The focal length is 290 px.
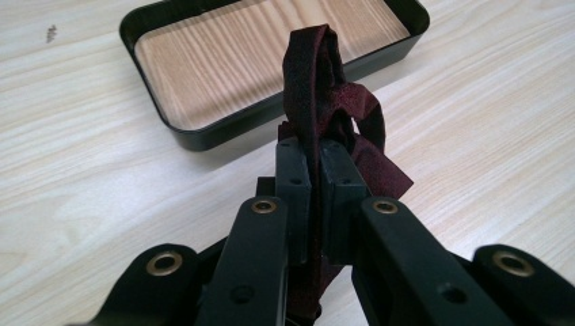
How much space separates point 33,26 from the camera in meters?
0.208

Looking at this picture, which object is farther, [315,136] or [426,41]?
[426,41]

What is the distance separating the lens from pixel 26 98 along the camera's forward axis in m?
0.189

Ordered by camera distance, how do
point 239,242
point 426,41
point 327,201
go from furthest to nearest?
point 426,41 → point 327,201 → point 239,242

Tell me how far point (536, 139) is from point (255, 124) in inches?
8.34

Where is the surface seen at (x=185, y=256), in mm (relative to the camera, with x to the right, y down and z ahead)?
(-22, 20, 63)

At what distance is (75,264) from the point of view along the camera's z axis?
159 mm

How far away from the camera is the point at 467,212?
19.5 centimetres

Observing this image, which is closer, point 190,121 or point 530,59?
point 190,121

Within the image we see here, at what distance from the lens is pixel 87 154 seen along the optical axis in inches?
7.12

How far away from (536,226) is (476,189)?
45mm

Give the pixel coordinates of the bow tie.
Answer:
(330,102)

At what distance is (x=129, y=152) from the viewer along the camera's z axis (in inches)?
7.25

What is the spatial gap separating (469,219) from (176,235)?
0.187m

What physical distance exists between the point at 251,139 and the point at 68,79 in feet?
0.429

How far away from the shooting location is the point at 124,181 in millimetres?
178

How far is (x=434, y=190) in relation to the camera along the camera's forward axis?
197 millimetres

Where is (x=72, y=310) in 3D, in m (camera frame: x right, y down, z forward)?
(-0.111, 0.077, 0.152)
